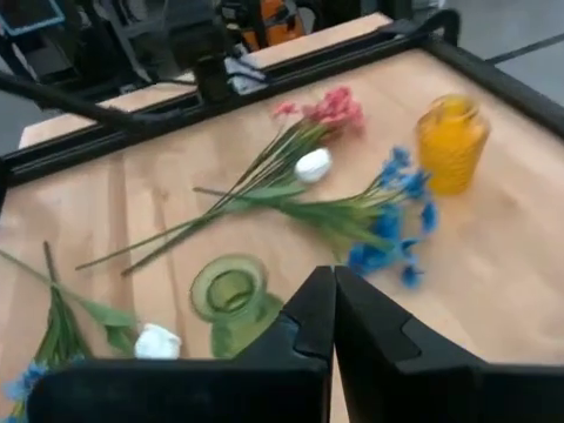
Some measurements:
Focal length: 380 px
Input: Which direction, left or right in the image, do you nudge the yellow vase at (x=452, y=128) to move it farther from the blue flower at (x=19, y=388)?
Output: Right
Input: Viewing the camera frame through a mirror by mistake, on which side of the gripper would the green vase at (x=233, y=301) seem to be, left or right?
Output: Right
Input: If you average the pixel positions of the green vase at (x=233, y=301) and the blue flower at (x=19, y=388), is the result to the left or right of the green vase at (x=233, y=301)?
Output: Left
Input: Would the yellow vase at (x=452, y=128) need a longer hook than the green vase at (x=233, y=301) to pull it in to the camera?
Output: Yes
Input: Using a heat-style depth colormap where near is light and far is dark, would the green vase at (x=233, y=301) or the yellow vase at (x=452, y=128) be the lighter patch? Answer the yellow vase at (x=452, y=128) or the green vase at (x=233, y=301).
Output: The green vase
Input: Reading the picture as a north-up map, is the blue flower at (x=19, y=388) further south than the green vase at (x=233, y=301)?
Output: Yes
